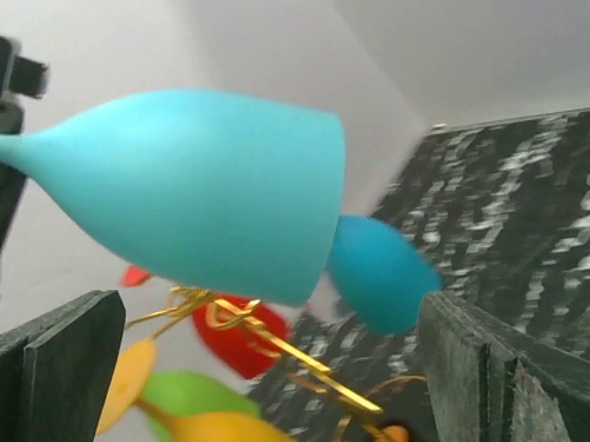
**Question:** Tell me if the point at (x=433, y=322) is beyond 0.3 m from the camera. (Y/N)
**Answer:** N

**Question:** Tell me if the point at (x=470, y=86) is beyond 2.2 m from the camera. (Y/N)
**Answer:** N

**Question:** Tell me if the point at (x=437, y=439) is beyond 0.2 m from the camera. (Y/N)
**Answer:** Y

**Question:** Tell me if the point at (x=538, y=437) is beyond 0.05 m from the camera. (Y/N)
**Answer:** Y

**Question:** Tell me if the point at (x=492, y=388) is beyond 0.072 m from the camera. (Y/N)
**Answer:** Y

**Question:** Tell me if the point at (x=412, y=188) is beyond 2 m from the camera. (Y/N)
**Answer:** N

